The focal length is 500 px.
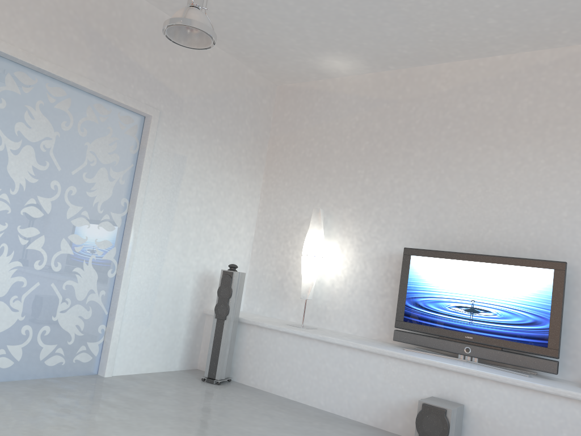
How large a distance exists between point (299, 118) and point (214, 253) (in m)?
1.91

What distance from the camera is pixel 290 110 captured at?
619 cm

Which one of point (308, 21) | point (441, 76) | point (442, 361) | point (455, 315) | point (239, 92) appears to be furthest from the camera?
point (239, 92)

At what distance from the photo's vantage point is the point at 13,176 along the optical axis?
12.9 feet

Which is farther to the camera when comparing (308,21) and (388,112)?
(388,112)

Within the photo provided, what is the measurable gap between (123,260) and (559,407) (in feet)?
12.3

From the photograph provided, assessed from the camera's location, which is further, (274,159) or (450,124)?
(274,159)

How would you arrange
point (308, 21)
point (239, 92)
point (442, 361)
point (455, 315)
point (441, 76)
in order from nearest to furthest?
1. point (442, 361)
2. point (455, 315)
3. point (308, 21)
4. point (441, 76)
5. point (239, 92)

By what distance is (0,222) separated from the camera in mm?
3886

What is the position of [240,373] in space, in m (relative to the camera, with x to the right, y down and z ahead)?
(-0.51, 1.59, 5.16)

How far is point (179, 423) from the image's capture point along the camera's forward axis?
3.57m

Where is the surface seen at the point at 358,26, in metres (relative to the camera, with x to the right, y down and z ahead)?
(0.63, -1.77, 4.64)

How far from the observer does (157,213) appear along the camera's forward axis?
4.98 metres

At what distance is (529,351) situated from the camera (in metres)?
3.99

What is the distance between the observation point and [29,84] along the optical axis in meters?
4.01

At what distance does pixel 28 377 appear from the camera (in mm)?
4115

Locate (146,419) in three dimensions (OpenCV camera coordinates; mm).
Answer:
(-1020, 1424, 3553)

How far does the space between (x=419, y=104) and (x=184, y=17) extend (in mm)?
2713

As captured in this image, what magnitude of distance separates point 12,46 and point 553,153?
447cm

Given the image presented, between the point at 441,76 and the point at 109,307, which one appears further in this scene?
the point at 441,76

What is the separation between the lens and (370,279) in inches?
203

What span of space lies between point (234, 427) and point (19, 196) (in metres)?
2.45

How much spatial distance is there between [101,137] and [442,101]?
130 inches
